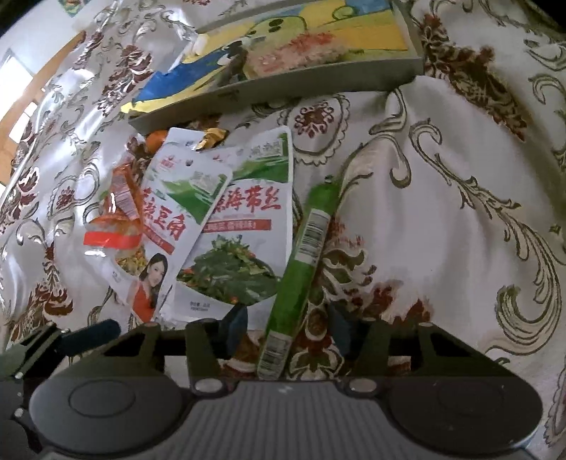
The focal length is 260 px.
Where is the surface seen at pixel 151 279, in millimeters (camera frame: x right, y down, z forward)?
(-115, 28, 200)

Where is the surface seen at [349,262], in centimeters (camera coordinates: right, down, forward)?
(3.8, 1.0, 15.6)

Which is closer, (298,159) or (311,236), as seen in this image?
(311,236)

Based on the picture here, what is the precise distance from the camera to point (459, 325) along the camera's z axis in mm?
120

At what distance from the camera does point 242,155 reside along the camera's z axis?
8.07 inches

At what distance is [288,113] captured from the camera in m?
0.203

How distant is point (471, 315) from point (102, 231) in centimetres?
27.8

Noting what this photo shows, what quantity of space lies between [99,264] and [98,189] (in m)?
0.115

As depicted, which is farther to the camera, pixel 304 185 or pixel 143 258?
pixel 143 258

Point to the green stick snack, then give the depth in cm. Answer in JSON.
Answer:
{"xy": [301, 269], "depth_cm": 15.8}

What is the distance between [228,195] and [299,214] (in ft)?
0.191

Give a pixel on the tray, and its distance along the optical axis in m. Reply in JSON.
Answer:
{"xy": [318, 84], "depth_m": 0.194}

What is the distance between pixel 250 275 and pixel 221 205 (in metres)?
0.059

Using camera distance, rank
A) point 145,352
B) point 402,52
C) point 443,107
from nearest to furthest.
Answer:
1. point 145,352
2. point 443,107
3. point 402,52

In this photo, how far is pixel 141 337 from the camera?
75mm

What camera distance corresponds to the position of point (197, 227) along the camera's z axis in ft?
0.647

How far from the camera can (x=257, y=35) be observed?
0.300m

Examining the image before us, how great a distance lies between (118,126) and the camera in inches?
11.93

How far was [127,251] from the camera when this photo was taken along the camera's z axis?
0.202 m

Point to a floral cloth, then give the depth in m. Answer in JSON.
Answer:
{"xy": [442, 219], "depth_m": 0.144}
